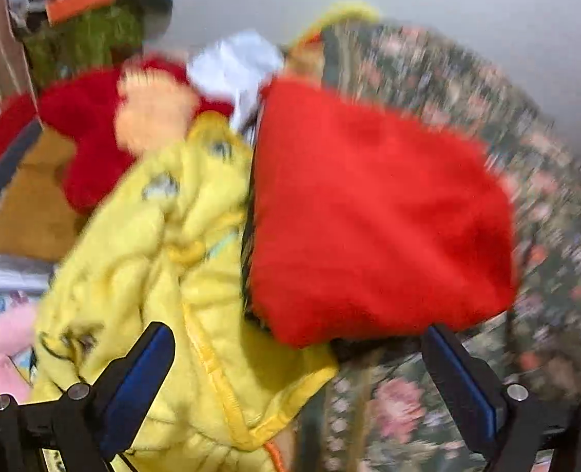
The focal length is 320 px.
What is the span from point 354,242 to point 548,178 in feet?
1.292

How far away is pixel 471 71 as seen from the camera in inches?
22.00

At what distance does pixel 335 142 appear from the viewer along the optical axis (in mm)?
227

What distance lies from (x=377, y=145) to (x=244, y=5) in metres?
1.362

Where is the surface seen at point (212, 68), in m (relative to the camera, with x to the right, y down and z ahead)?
(-0.197, -0.420, 0.696)

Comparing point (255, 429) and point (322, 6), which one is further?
point (322, 6)

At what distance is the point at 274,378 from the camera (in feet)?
0.815

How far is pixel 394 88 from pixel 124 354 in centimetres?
58.5

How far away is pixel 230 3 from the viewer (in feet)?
3.790

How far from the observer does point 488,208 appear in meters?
0.235

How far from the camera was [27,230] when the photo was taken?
1.108 ft

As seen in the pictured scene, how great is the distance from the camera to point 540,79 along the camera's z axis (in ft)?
3.792

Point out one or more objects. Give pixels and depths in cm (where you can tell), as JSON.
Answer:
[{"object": "yellow fleece garment", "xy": [172, 298], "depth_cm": 24.4}, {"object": "red plush toy", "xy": [117, 123], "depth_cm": 32.6}, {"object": "floral bedspread", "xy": [568, 317]}, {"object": "folded red garment", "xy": [373, 226], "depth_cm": 20.5}]

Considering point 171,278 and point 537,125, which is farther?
point 537,125

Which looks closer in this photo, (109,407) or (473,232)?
(109,407)

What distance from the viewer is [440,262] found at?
22.4cm

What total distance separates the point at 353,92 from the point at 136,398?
1.747 ft

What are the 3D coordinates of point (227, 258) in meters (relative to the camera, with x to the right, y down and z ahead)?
(-0.062, 0.022, 0.303)
